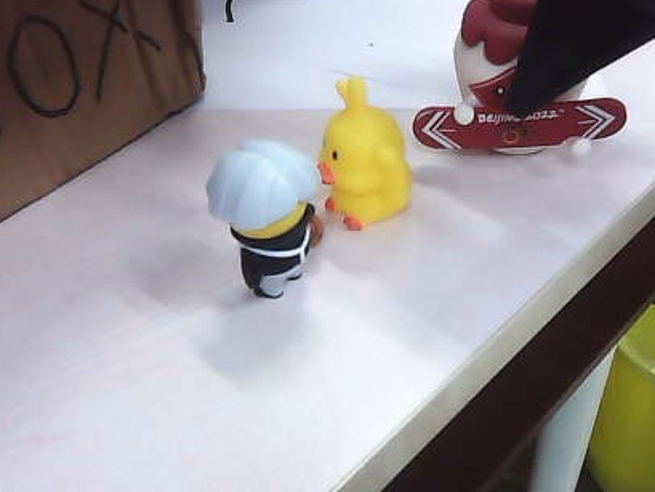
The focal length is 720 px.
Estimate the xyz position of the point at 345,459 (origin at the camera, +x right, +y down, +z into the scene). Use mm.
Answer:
(6, 67, 225)

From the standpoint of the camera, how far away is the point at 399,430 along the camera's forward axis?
0.763ft

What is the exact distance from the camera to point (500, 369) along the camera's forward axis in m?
0.278

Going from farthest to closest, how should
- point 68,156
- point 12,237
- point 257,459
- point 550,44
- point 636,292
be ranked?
point 636,292 > point 68,156 > point 12,237 > point 550,44 > point 257,459

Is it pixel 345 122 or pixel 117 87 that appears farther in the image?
pixel 117 87

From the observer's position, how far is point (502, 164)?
347 mm

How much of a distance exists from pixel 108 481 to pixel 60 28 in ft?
0.672

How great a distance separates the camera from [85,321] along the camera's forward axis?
0.934ft

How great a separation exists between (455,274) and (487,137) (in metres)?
0.080

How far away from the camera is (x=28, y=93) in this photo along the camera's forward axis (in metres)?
0.329

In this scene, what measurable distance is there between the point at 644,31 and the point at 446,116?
0.309 feet

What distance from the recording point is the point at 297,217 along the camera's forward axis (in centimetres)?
26.2

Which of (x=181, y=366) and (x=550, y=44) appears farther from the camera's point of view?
(x=550, y=44)

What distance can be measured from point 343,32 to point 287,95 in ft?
0.288

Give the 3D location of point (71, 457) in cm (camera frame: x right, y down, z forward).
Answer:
(-8.3, 6.8, 23.5)

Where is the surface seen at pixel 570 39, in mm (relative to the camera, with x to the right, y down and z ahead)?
(93, -79, 281)

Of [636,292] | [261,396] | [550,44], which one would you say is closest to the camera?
[261,396]

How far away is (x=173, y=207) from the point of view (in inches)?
13.42

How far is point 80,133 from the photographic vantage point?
0.358m

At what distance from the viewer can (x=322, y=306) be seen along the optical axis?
0.280 m

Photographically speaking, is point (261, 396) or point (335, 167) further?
point (335, 167)

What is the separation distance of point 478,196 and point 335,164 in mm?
73

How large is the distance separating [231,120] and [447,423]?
0.209 m
